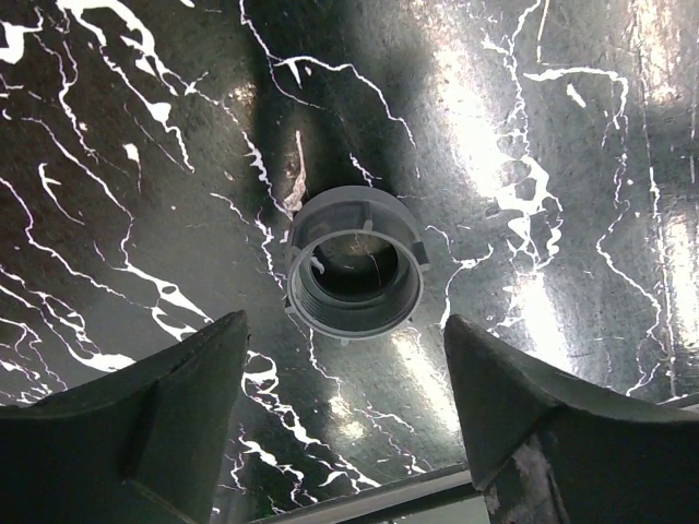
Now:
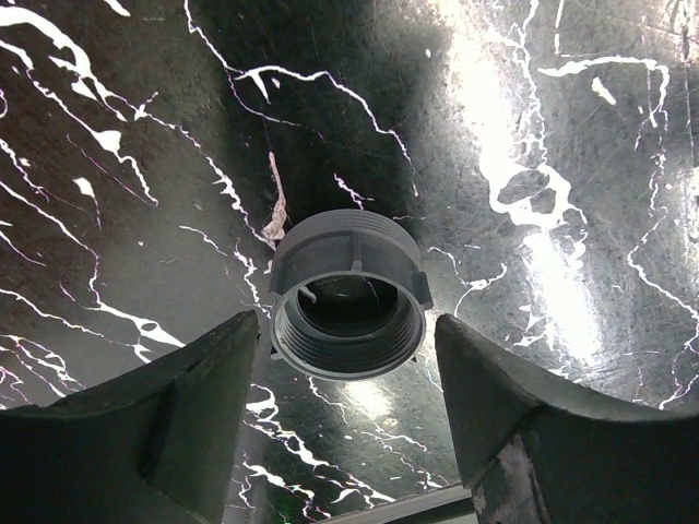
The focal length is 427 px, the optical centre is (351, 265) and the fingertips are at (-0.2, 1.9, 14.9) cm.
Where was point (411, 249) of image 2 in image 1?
[412, 223]
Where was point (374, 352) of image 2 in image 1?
[374, 315]
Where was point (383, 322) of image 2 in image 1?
[383, 290]
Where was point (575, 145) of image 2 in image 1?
[552, 141]
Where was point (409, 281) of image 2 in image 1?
[409, 245]
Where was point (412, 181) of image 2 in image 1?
[415, 164]
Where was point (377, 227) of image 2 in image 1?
[384, 201]
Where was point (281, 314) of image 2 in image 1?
[296, 272]
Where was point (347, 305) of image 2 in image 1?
[351, 277]
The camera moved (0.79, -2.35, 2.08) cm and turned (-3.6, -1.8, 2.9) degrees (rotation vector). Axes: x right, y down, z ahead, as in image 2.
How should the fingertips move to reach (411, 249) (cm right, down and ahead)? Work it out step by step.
Match in image 1: (412, 223)
Lens distortion: small
Corrected for the turn = (412, 223) rotated by (3.6, 1.8, -2.9) degrees = (423, 192)
Disparity in y = 192 − 249 = -57 px
Pixels from centre = 192 − 265 = -73 px
Depth = (focal length × move down − pixels from centre × move ahead) ÷ disparity = (427 × (-2.35) − (-73) × 2.08) ÷ (-57) = (-1003.45 − (-151.84)) ÷ (-57) = -851.61 ÷ (-57) = 14.9 cm
Right of the camera = (x − centre x) × depth ÷ focal length = (411 − 351) × 14.9 ÷ 427 = 2.1 cm
Down from the camera = (y − centre y) × depth ÷ focal length = (249 − 265) × 14.9 ÷ 427 = -0.6 cm
From the fingertips = (right, down, depth) − fingertips = (2.1, -0.6, 14.9) − (-0.2, 1.9, 14.9) = (2.3, -2.5, 0.0) cm
Between the fingers? no
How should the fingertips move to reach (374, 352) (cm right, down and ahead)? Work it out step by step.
Match in image 1: (374, 315)
Lens distortion: small
Corrected for the turn = (374, 315) rotated by (3.6, 1.8, -2.9) degrees = (389, 286)
Disparity in y = 286 − 352 = -66 px
Pixels from centre = 286 − 265 = 21 px
Depth = (focal length × move down − pixels from centre × move ahead) ÷ disparity = (427 × (-2.35) − 21 × 2.08) ÷ (-66) = (-1003.45 − 43.68) ÷ (-66) = -1047.13 ÷ (-66) = 15.9 cm
Right of the camera = (x − centre x) × depth ÷ focal length = (374 − 351) × 15.9 ÷ 427 = 0.9 cm
Down from the camera = (y − centre y) × depth ÷ focal length = (352 − 265) × 15.9 ÷ 427 = 3.2 cm
From the fingertips = (right, down, depth) − fingertips = (0.9, 3.2, 15.9) − (-0.2, 1.9, 14.9) = (1.1, 1.3, 1.0) cm
Between the fingers? maybe
